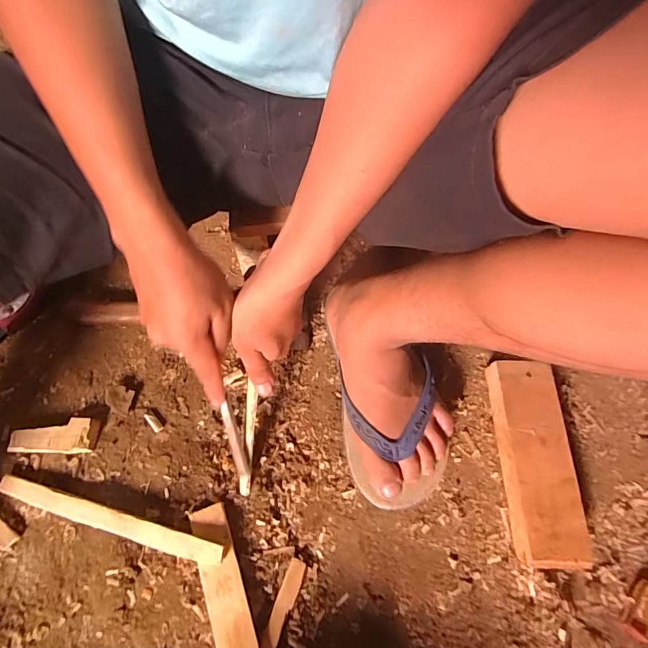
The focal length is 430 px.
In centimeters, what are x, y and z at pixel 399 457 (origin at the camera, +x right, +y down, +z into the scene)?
(6.9, 12.6, 40.6)

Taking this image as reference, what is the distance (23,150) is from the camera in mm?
279

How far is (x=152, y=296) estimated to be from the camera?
1.015 feet

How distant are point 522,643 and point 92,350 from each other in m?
0.520

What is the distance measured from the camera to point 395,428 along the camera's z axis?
40.4 centimetres

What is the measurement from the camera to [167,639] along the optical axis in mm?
366

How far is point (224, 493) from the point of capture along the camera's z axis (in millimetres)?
416

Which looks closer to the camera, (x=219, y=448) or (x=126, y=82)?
(x=126, y=82)

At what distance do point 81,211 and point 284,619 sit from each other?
0.394 metres

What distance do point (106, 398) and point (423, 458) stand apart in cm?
33.4

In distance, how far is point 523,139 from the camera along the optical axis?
18.3 centimetres

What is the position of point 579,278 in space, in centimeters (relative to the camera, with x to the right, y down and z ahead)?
(10.3, -1.8, 18.3)

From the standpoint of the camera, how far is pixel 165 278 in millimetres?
297

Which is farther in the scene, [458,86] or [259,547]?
[259,547]

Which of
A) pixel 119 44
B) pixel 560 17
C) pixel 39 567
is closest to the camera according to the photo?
pixel 560 17

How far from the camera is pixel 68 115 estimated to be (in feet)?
0.837

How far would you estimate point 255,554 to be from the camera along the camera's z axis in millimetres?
402

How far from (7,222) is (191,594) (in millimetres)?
352

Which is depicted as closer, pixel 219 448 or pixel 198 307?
pixel 198 307

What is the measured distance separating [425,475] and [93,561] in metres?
0.325

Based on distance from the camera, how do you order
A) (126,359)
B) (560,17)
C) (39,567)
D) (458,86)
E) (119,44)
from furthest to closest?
(126,359) > (39,567) > (119,44) > (458,86) > (560,17)

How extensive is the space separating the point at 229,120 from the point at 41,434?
35.8cm

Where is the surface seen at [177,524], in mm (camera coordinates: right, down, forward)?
(-144, 196, 401)
